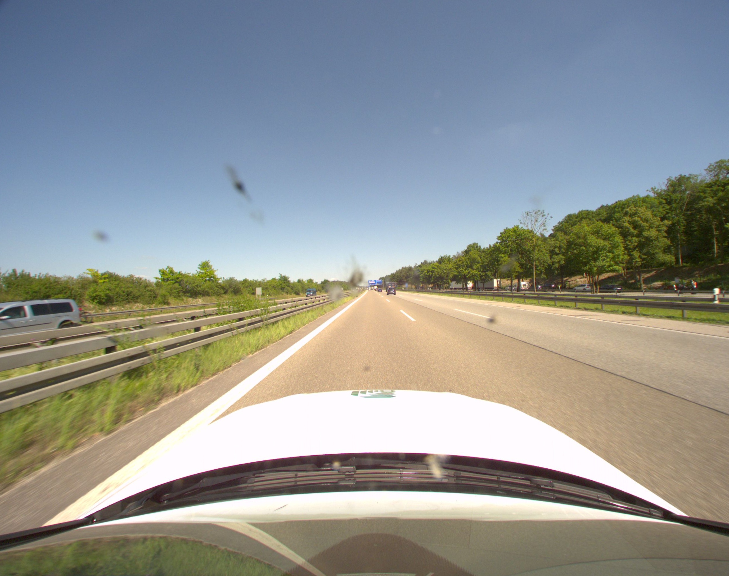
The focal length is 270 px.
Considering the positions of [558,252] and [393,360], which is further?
[558,252]

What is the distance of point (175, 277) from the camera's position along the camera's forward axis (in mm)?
45243

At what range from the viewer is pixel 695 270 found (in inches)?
2027

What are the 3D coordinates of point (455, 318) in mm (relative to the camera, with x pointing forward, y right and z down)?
(12760, 4019, 1480)

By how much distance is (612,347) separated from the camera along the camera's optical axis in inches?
250

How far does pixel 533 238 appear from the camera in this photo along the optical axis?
150 ft

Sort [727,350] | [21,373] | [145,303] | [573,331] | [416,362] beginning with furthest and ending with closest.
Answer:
[145,303]
[573,331]
[727,350]
[416,362]
[21,373]

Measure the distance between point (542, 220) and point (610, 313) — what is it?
34.4 metres

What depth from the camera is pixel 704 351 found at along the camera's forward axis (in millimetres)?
5894

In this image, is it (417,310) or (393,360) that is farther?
(417,310)

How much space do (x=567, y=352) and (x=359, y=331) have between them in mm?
5869

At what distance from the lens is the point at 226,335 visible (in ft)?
21.5

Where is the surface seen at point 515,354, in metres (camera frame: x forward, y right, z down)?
(5.93, 3.17, 1.46)

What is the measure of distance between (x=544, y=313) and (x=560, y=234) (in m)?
68.6

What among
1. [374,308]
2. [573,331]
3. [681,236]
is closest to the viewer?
[573,331]

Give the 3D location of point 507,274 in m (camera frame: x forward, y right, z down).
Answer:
(42.28, 21.41, -1.81)

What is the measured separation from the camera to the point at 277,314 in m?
10.4

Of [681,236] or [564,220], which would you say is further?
[564,220]

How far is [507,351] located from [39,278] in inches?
1635

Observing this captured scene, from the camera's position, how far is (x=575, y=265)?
105ft

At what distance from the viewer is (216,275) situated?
5595 cm

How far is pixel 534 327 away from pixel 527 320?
218 cm

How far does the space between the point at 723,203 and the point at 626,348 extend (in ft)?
201
